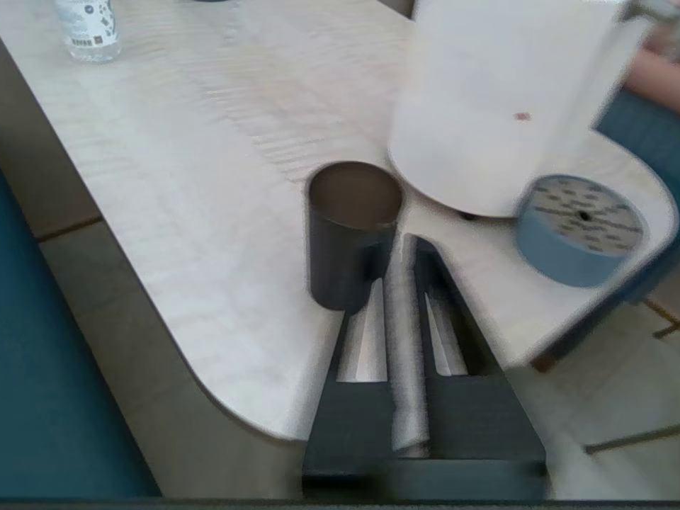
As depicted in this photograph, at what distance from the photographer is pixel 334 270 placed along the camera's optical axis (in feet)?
1.226

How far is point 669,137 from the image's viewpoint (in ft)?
3.863

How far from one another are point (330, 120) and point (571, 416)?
3.472 feet

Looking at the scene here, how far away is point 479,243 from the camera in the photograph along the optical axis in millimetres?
502

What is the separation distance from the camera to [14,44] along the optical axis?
0.680 metres

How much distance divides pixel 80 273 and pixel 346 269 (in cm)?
119.8

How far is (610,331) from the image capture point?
140.5 cm

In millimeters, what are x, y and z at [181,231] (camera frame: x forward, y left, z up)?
(464, 156, 23)

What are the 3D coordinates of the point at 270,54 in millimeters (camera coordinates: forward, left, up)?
(751, 111, 325)

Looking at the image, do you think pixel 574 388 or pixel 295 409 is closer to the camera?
pixel 295 409

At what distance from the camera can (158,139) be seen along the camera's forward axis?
0.566 m

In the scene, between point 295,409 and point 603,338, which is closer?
point 295,409

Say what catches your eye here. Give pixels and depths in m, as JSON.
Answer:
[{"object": "dark tapered cup", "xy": [348, 233], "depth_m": 0.337}, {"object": "round perforated drip tray", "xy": [575, 229], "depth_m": 0.452}]

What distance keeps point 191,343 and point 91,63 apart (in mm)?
507

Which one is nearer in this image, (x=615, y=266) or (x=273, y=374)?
(x=273, y=374)

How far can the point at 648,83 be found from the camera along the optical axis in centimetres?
112.2

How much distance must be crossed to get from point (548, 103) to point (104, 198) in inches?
17.41

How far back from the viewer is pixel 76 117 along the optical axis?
1.889 feet
